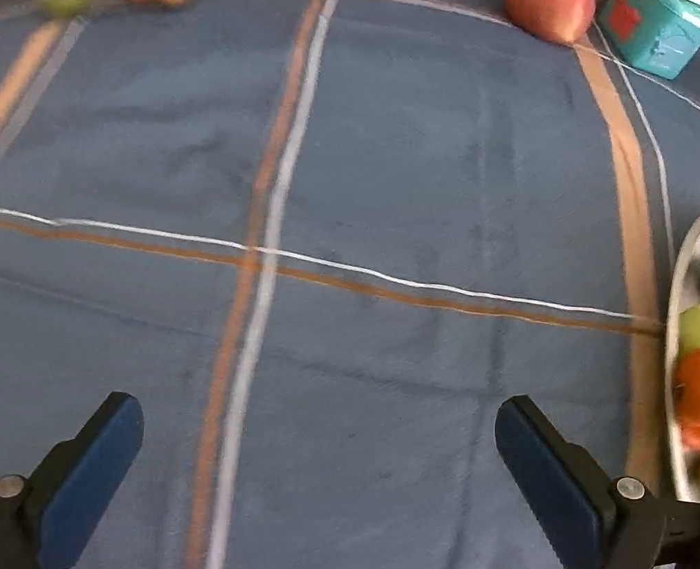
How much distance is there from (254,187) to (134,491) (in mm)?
152

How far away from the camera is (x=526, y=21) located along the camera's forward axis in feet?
0.836

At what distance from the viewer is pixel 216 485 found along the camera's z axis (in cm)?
15.4

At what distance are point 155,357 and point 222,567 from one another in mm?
96

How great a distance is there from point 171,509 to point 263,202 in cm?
14.5

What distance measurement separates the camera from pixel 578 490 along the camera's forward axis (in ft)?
0.226

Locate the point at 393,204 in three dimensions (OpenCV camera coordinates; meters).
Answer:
(0.021, -0.038, 0.203)

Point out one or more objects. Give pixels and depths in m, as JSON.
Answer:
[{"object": "blue plaid tabletop", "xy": [378, 144], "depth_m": 0.214}]

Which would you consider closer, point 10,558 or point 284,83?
point 10,558

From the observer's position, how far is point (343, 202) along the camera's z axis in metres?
0.201

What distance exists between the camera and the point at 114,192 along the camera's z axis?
0.633ft

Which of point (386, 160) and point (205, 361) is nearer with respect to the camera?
point (205, 361)

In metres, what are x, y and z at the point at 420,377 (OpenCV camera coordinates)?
(0.030, 0.039, 0.177)

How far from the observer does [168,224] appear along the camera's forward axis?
18.9 cm

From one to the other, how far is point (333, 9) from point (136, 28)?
14.4 cm

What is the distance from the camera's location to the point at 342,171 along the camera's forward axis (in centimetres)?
20.7

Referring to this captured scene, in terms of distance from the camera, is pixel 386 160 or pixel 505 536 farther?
pixel 386 160

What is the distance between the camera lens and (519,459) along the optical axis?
0.310 feet
